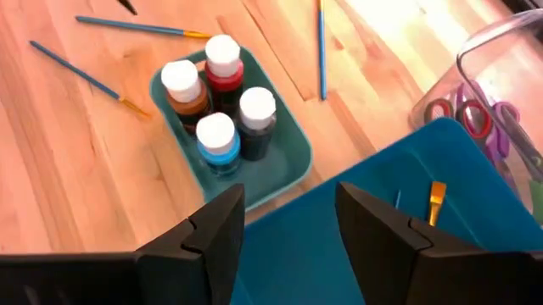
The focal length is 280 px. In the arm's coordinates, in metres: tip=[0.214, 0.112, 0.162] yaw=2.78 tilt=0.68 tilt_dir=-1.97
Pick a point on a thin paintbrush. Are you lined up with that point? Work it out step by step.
Thin paintbrush: pixel (112, 93)
Where the gripper would land if lowered straight down: (275, 223)
Error right in the picture ≈ -0.180 m
Error up in the picture ≈ 0.137 m
Picture right, in the arm's axes = (cos(yaw), sin(yaw)) = (cos(2.78), sin(2.78)) = (-0.935, 0.354)
Picture up, in the arm's axes = (-sin(yaw), cos(yaw)) = (-0.354, -0.935)
Move = error right * picture right + error up * picture up = -0.180 * (-0.935, 0.354) + 0.137 * (-0.354, -0.935) = (0.120, -0.192) m
New position = tip + move = (0.214, 0.112) + (0.120, -0.192) = (0.334, -0.080) m
Length of the move = sqrt(0.120^2 + (-0.192)^2) = 0.226 m
Lined up (within 0.02 m)? 0.226 >= 0.02, so no
